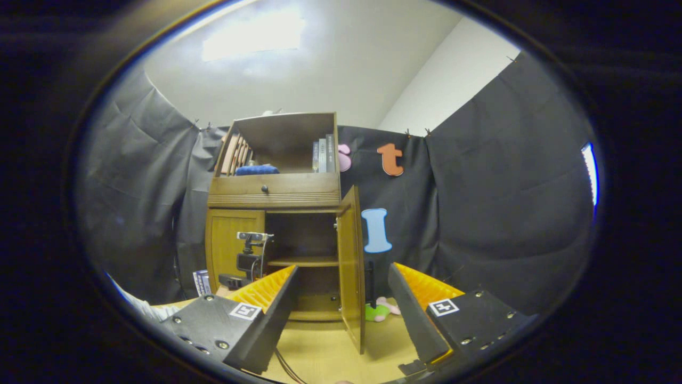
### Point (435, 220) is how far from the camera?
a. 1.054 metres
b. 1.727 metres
a. 1.054 metres

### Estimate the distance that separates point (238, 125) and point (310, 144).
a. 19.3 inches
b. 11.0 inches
a. 19.3 inches

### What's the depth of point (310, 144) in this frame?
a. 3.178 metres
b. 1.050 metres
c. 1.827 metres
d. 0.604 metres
b. 1.050 metres

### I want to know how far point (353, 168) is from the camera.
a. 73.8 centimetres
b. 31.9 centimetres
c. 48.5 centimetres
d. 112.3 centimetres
d. 112.3 centimetres

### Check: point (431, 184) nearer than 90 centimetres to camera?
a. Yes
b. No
b. No

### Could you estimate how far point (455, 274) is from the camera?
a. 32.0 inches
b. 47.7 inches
a. 32.0 inches

